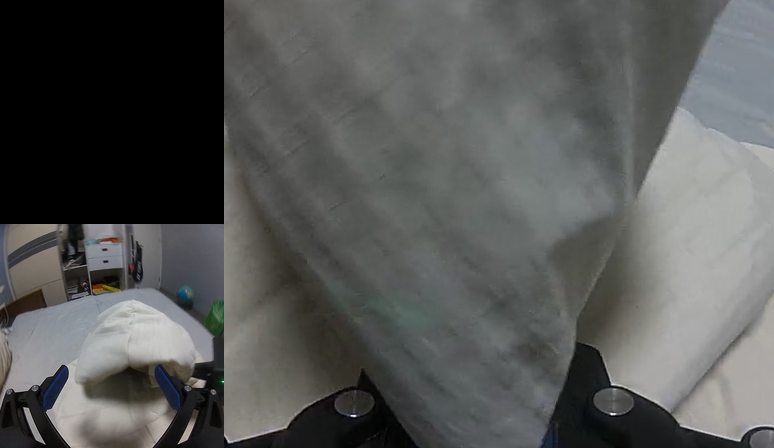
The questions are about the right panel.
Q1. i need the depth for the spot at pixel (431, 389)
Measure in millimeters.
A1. 73 mm

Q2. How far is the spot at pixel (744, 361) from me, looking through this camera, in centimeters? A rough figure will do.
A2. 17 cm

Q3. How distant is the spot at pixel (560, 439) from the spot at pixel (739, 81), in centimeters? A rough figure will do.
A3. 41 cm

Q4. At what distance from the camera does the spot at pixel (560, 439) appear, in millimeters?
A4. 78 mm

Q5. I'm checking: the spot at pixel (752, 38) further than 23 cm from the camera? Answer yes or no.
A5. yes

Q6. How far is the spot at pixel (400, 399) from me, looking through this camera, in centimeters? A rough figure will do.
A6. 7 cm

